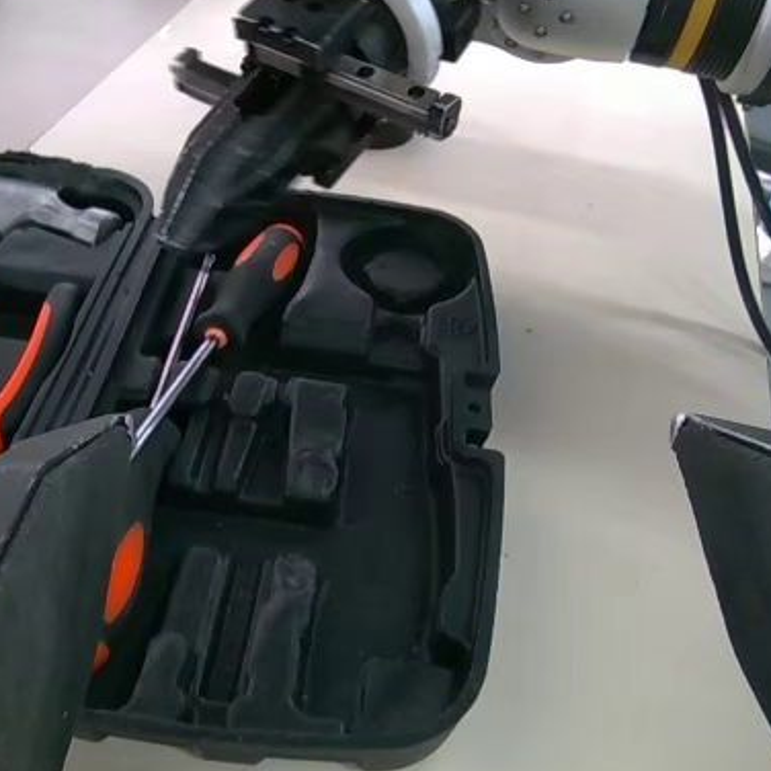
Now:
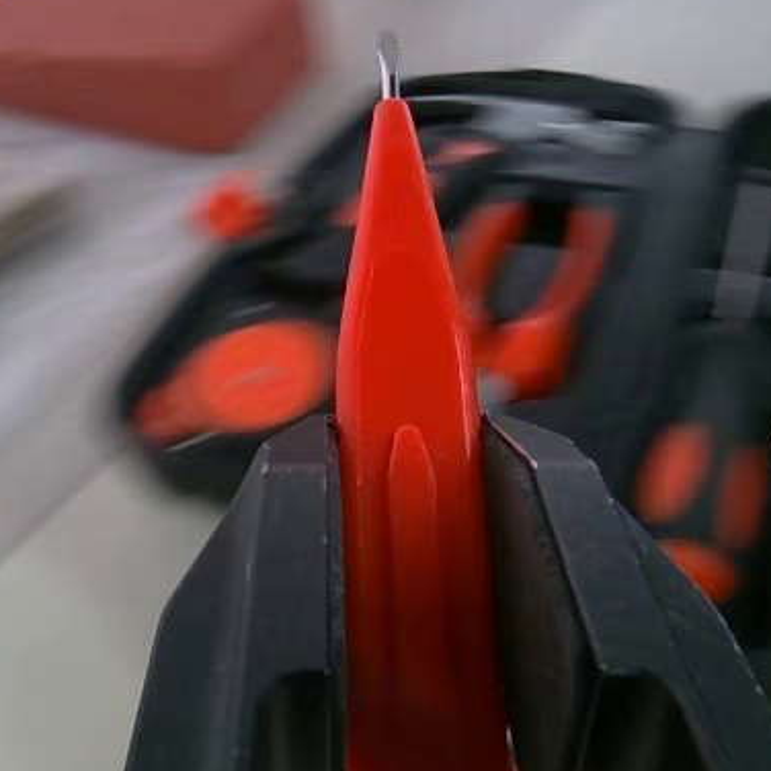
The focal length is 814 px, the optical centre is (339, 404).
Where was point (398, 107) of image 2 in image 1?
moved
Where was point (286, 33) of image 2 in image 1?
out of view
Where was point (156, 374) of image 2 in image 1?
out of view
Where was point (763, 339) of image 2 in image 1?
[170, 422]
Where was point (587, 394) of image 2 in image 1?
hidden
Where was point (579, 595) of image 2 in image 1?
on the gripper
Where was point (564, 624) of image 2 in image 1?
on the gripper
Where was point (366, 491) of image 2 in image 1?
moved
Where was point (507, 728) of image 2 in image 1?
on the gripper
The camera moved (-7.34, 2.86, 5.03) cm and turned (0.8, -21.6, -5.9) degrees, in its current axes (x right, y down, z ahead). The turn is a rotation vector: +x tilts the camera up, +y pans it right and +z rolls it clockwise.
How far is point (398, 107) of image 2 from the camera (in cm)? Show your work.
Match in image 1: it moved, so can't triangulate
Depth ≈ 10.8 cm
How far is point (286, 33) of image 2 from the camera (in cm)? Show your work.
Match in image 1: out of view, so can't triangulate
Depth ≈ 41.7 cm
